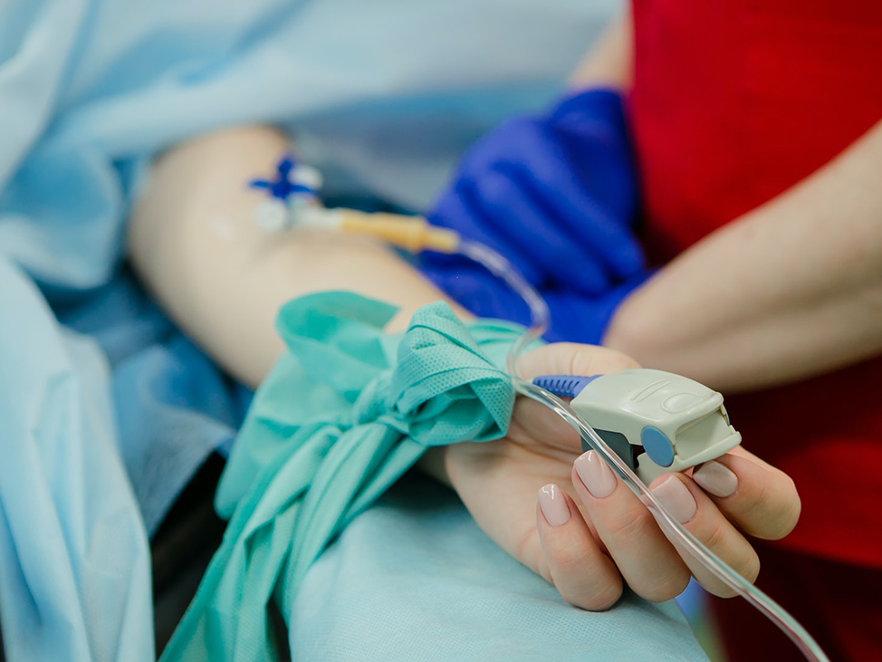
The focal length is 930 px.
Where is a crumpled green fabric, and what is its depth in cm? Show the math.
Position in the image: (335, 451)
Opposite edges: (165, 660), (447, 306)
Apparent span = √((447 − 165)² + (660 − 306)²) = 453 px
Physical span ≈ 22.0 cm
Depth = focal length × physical span / apparent span = 930 × 22.0 / 453 = 45.2 cm
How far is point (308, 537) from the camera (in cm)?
45.0
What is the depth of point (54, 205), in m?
0.660
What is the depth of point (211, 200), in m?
0.647
